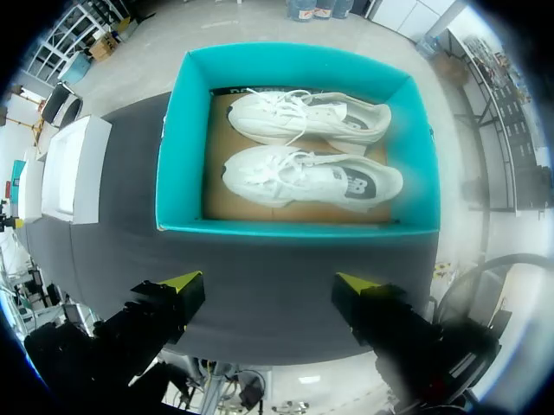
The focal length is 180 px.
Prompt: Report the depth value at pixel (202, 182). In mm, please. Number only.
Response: 330

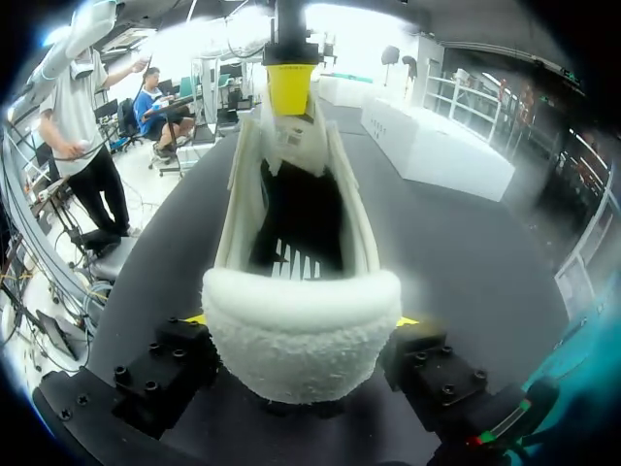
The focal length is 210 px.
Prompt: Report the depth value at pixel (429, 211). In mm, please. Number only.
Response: 250

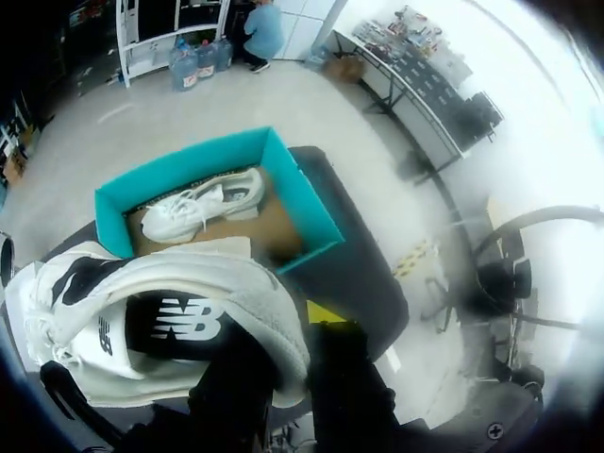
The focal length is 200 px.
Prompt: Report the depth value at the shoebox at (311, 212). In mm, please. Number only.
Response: 402

